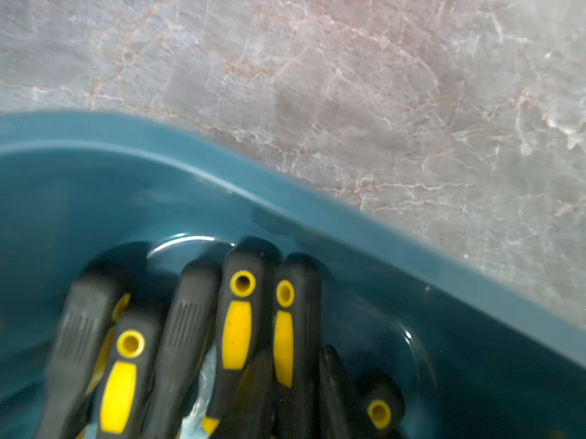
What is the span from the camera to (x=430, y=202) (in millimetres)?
111

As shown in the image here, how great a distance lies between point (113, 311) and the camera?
0.269ft

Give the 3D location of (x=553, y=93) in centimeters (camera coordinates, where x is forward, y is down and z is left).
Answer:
(11.9, -5.7, -12.8)

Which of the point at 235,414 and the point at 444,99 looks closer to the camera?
the point at 235,414

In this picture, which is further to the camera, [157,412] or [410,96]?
[410,96]

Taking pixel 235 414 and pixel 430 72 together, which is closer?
pixel 235 414

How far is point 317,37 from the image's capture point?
0.361 feet

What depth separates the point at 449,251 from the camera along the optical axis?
110 millimetres

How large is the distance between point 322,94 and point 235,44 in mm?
43

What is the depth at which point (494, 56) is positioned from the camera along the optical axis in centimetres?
11.7

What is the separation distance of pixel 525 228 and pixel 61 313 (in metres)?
0.192

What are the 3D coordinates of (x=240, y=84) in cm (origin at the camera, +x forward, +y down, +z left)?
(10.6, -5.4, 2.3)

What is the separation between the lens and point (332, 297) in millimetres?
99

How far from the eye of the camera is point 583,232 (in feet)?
0.383

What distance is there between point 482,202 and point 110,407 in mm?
163

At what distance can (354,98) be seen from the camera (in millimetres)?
110

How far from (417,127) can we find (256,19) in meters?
0.085

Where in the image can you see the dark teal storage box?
(293, 205)
